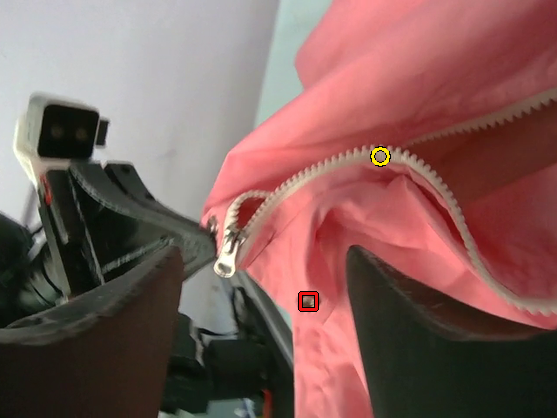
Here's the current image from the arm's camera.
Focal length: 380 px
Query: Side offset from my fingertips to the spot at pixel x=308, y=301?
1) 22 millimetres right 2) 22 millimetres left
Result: 1)
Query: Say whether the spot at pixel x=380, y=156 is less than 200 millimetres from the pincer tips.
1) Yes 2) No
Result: 1)
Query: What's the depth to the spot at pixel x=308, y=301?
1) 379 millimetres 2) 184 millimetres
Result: 2)
